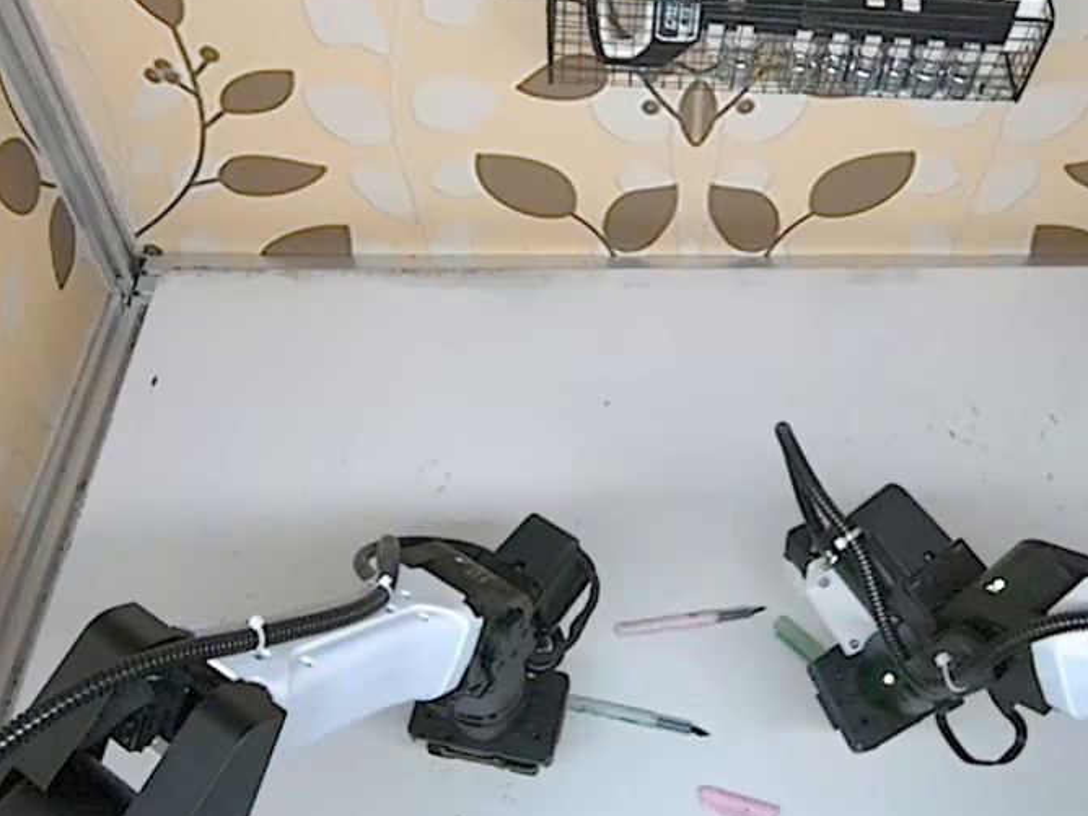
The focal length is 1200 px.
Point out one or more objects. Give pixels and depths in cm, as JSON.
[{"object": "green pen", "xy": [629, 715], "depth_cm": 91.3}, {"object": "pink pen cap", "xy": [710, 800], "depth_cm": 87.7}]
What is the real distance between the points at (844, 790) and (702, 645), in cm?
15.3
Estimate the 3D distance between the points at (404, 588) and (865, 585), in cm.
26.4
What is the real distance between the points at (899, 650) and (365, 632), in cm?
29.7
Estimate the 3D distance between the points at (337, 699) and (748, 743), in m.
0.43
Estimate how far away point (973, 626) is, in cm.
61.9
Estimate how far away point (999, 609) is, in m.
0.62
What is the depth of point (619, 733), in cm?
91.4
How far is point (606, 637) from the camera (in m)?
0.96
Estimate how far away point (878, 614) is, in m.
0.68
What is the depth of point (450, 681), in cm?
64.6
